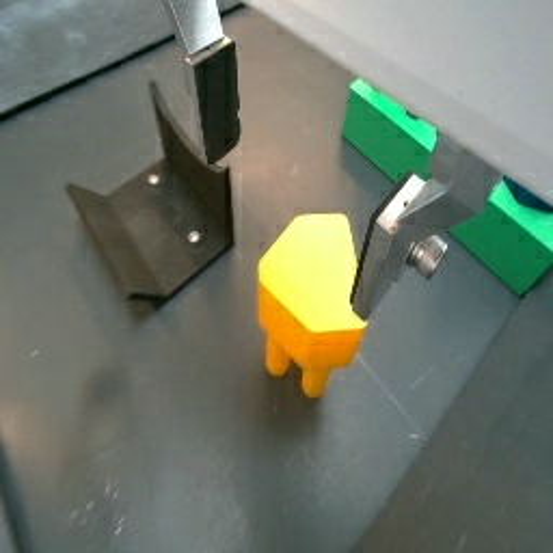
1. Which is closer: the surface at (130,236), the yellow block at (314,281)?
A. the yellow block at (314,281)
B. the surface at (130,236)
A
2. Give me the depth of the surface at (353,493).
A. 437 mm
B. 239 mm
B
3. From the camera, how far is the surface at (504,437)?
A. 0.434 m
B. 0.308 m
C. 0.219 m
C
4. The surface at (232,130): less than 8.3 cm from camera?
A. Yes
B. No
B
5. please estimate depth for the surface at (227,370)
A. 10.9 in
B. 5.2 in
A
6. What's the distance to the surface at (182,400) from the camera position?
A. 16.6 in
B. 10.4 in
B
